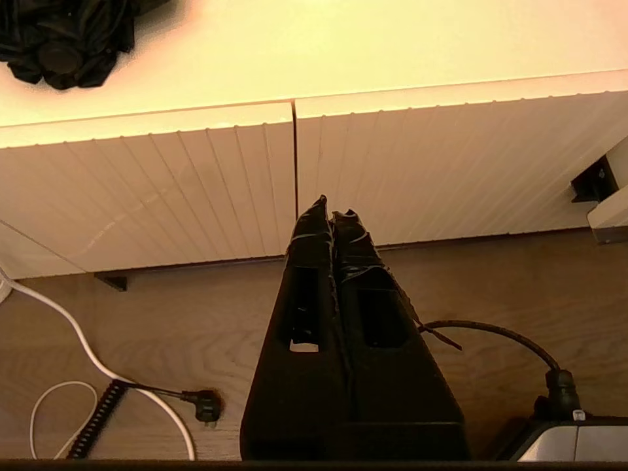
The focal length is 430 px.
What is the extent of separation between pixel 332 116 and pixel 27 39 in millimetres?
218

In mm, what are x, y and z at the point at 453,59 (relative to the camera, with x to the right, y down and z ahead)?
(109, -138, 342)

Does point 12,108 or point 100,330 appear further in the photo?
point 100,330

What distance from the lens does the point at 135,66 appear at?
1.087 ft

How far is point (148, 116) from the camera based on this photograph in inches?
12.63

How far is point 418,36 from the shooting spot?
348 mm

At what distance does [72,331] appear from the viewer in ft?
2.416

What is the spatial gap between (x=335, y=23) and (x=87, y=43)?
0.621 ft

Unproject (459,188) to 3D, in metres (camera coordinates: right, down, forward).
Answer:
(0.156, -0.051, 0.468)

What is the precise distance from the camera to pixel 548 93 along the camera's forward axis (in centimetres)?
33.7

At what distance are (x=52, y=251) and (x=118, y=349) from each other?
26.6 centimetres

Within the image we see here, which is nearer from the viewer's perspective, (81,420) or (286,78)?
(286,78)

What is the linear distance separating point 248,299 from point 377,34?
1.669 feet

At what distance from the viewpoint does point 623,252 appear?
0.780 meters

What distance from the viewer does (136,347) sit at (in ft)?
2.339

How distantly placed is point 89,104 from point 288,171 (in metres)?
0.173

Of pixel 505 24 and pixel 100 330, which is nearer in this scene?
pixel 505 24

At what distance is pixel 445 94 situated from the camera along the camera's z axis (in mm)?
332

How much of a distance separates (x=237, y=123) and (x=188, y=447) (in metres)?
0.559

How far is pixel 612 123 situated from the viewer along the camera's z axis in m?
0.382

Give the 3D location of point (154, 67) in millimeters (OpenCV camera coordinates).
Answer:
(-127, -134, 332)
